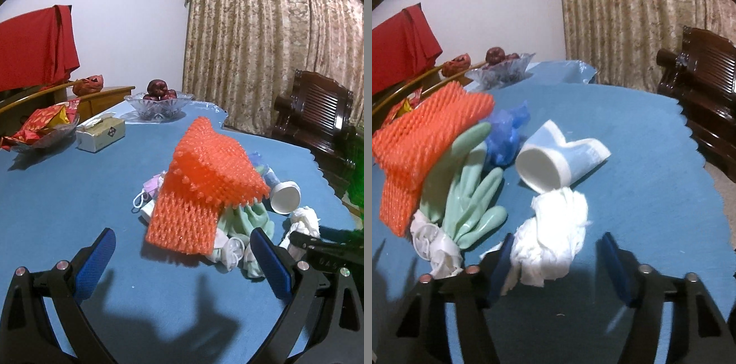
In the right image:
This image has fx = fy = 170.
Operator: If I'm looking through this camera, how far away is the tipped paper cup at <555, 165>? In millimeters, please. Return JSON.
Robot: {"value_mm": 129}
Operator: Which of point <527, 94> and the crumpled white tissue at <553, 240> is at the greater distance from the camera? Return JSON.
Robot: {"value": "point <527, 94>"}
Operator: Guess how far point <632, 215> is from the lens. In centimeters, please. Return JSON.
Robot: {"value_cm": 13.7}
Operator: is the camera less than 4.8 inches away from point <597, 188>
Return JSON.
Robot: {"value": false}
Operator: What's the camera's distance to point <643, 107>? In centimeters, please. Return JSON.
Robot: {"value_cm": 26.0}
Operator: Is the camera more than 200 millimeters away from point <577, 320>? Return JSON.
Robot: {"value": false}
